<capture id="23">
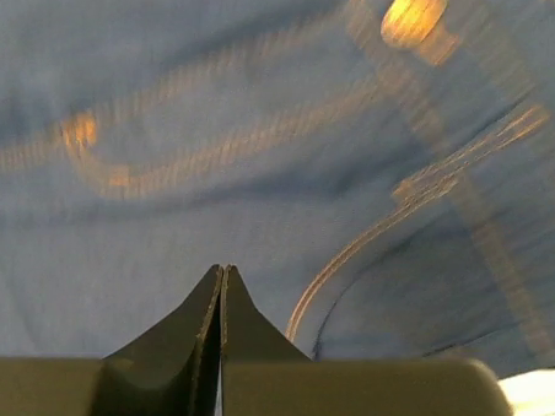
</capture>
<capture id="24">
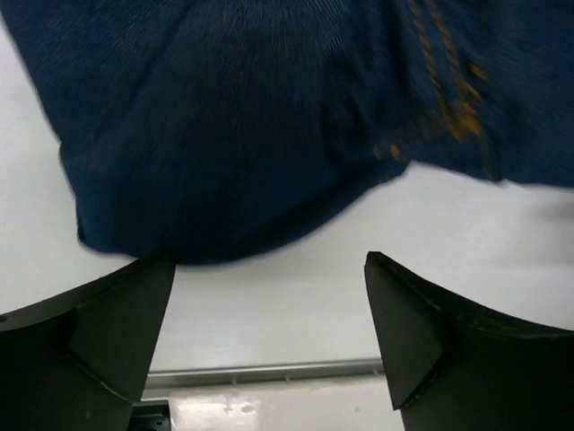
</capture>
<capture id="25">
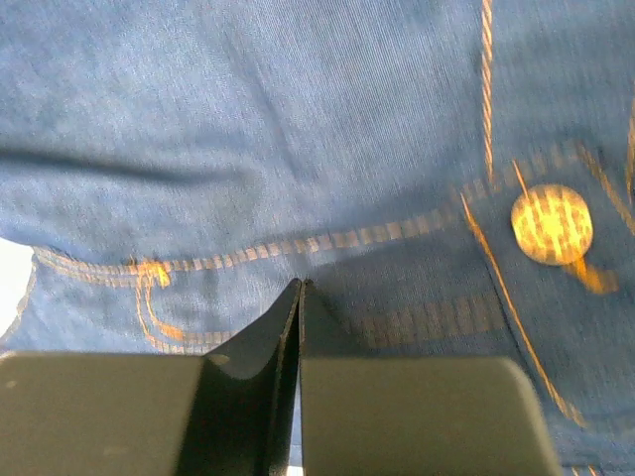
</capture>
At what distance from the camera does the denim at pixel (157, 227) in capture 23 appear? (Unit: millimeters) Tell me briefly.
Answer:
268 mm from the camera.
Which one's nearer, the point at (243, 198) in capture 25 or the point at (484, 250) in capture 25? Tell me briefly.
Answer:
The point at (484, 250) in capture 25 is the nearer one.
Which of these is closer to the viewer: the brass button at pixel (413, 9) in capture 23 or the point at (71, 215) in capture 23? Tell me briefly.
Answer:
That would be the brass button at pixel (413, 9) in capture 23.
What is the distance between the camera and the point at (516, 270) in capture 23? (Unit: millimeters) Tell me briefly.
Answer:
Estimated at 243 mm.
